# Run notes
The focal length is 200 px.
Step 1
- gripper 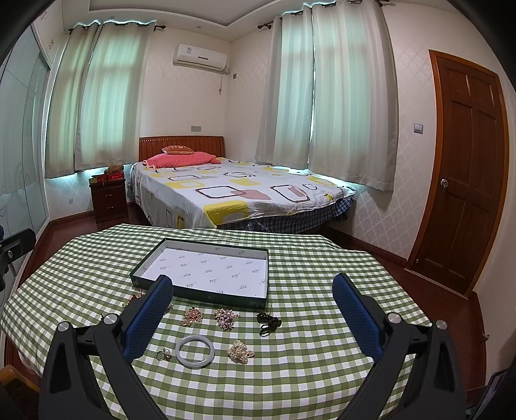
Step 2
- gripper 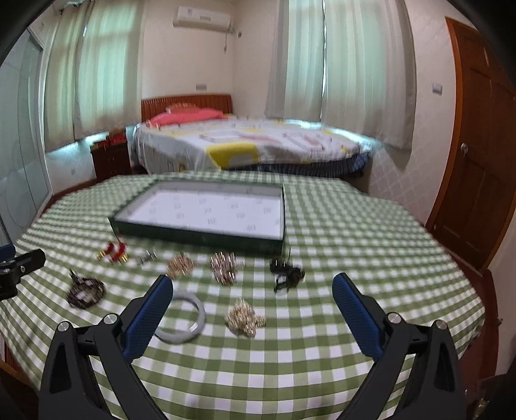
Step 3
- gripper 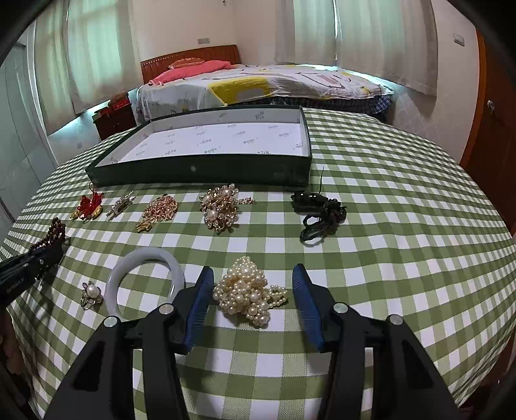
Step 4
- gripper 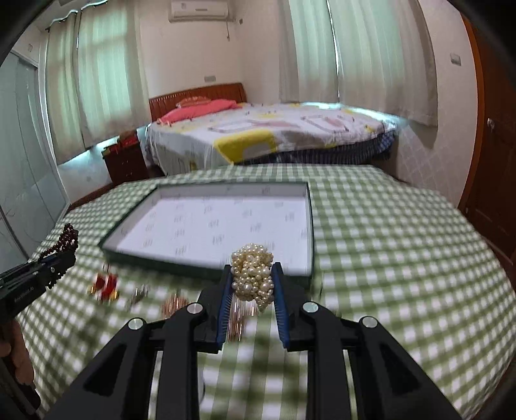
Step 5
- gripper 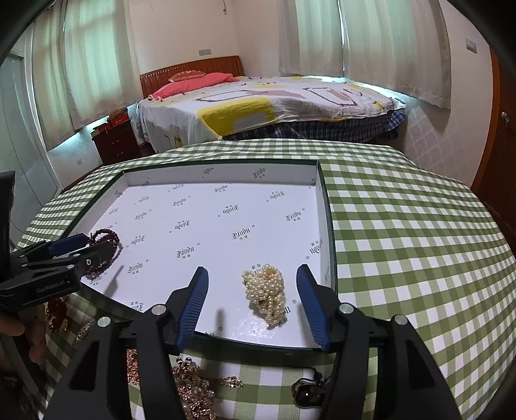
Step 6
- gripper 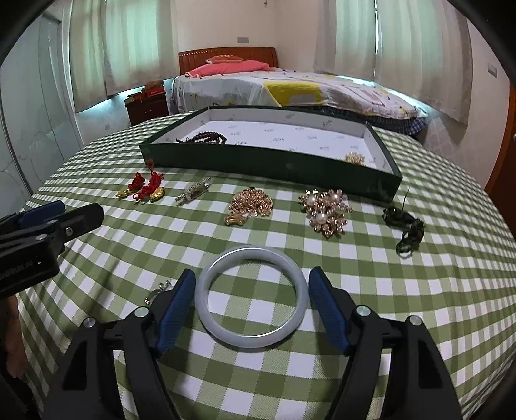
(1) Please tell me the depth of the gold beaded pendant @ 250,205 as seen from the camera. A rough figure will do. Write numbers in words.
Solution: Eighteen centimetres
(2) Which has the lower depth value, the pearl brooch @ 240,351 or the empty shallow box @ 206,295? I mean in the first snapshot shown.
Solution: The pearl brooch
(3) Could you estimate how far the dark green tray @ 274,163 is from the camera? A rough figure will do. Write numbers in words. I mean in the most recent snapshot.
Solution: Twenty centimetres
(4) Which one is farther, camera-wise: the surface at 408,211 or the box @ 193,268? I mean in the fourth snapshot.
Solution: The surface at 408,211
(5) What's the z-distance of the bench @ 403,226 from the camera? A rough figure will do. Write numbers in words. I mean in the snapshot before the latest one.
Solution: Eighteen centimetres
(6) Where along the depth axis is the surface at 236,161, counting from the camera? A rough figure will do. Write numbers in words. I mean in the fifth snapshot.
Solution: Twenty-six centimetres
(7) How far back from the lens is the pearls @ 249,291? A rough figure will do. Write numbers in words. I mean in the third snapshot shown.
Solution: Eleven centimetres
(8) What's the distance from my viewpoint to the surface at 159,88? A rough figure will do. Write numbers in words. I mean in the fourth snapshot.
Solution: One hundred ninety centimetres
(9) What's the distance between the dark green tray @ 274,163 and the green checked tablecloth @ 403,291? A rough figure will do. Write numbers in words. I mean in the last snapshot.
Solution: Seventeen centimetres
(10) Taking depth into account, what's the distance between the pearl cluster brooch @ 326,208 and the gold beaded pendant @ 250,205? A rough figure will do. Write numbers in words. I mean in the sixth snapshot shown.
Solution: Seven centimetres
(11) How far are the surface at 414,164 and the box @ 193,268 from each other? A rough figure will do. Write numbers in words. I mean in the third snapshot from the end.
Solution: One hundred seventy-one centimetres
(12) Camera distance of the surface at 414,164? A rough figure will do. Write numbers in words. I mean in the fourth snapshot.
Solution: One hundred twelve centimetres
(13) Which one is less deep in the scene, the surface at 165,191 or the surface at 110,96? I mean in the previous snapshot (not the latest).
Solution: The surface at 165,191
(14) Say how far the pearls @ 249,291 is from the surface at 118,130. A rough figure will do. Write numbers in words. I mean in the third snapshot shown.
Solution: Two hundred thirty-five centimetres
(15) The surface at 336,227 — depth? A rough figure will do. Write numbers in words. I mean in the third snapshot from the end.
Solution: Twenty-nine centimetres
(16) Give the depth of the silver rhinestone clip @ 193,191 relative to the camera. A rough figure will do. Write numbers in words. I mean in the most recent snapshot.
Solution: Nineteen centimetres
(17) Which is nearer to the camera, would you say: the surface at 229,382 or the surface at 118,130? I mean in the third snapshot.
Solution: The surface at 229,382
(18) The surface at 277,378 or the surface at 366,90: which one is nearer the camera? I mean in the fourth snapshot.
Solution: The surface at 277,378
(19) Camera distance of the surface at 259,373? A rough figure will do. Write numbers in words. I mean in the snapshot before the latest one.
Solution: Eleven centimetres
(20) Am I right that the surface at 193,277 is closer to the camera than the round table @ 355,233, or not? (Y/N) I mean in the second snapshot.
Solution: Y
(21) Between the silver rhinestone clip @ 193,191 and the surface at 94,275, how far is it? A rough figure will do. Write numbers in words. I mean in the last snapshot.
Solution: Thirteen centimetres
